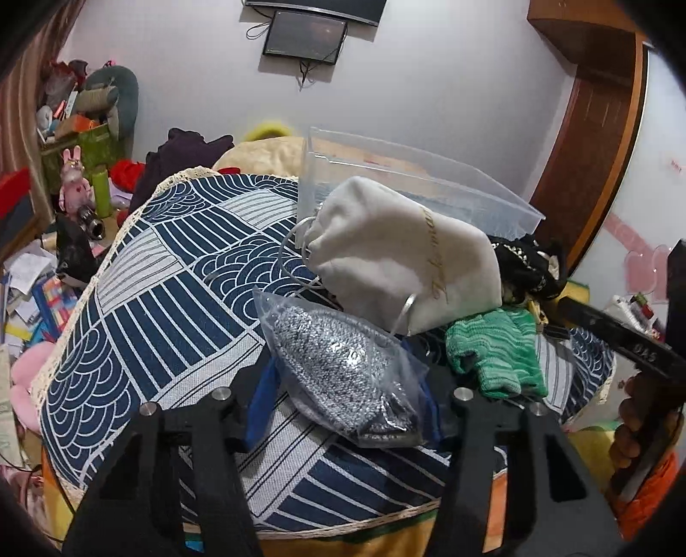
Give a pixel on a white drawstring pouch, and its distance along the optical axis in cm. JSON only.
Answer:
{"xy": [403, 257], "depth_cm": 12.8}

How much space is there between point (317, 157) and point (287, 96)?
1.402 meters

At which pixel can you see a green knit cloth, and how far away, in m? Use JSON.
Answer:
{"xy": [493, 351], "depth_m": 0.113}

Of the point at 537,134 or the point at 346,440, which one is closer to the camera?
the point at 346,440

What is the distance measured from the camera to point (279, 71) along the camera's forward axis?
107.0cm

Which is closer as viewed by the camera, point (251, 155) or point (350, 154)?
point (350, 154)

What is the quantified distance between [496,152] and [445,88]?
0.661 m

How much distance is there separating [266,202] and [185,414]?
0.766 feet

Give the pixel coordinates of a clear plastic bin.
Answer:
(407, 176)

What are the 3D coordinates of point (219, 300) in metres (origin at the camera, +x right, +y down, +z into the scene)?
(-0.077, 0.014, 0.151)

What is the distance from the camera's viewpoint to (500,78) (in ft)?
3.891

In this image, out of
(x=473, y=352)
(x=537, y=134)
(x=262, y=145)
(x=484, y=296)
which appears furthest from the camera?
(x=537, y=134)

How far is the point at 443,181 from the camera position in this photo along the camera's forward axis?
0.613 ft

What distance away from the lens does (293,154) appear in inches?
25.59

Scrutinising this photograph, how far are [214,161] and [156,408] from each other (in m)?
0.702

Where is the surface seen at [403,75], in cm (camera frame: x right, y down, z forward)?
(35.0, -118.1, 118.1)

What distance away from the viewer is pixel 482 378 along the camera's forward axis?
10.4 cm

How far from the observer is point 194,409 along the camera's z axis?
64 mm

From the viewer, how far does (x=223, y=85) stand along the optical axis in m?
1.045

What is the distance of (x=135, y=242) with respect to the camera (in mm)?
170
